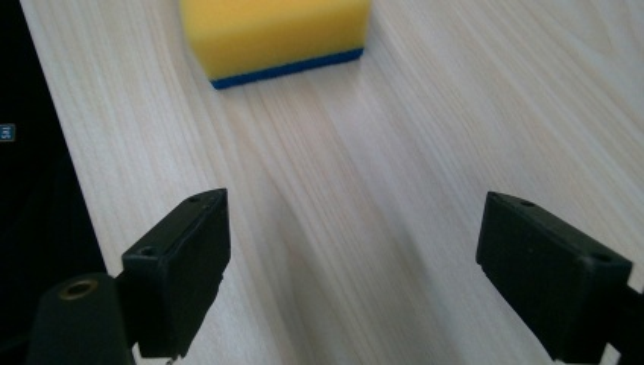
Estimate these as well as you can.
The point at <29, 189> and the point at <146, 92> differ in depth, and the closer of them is the point at <146, 92>.
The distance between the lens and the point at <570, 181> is 5.4 in.
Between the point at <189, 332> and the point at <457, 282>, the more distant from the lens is the point at <457, 282>.
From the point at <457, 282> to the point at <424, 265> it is 0.6 in.
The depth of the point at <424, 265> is 5.1 in.
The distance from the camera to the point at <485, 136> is 5.6 in.
